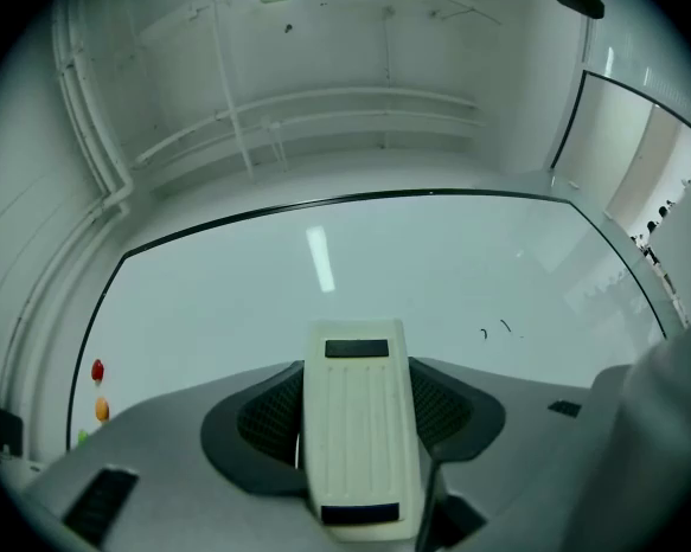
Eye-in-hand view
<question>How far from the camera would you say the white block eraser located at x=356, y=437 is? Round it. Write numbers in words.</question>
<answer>Five centimetres</answer>
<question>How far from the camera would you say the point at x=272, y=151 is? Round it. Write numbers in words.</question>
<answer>One hundred fifty-four centimetres</answer>
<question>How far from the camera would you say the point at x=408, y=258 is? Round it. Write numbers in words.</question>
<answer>Eighteen centimetres</answer>
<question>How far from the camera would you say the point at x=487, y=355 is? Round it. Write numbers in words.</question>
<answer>Twelve centimetres</answer>
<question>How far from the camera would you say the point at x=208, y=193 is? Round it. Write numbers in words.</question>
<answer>One hundred thirty-five centimetres</answer>
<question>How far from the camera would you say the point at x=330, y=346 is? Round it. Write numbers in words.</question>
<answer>Seven centimetres</answer>
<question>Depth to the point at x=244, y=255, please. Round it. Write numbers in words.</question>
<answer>Twenty centimetres</answer>
